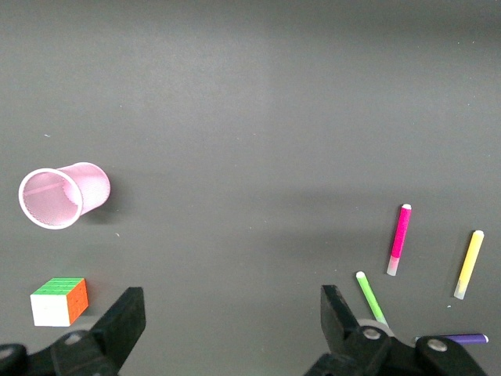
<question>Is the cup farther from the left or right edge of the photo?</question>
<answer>Right.</answer>
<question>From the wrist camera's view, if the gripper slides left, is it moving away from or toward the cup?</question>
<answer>Toward.</answer>
